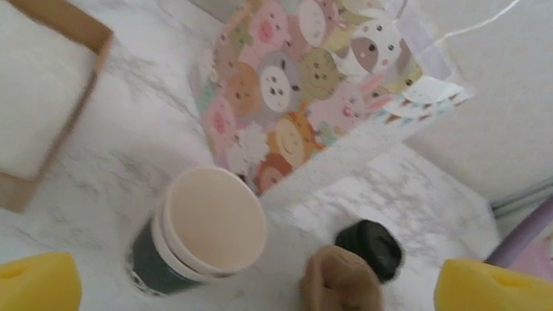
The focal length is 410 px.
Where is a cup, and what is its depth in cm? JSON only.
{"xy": [191, 229], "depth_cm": 31.3}
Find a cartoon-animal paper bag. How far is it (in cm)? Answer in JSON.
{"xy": [323, 72], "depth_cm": 38.0}
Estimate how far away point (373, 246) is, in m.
0.525
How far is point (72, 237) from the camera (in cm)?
36.6
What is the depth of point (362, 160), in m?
0.442
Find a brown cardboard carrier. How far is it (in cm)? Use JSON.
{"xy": [3, 190], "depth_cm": 32.2}
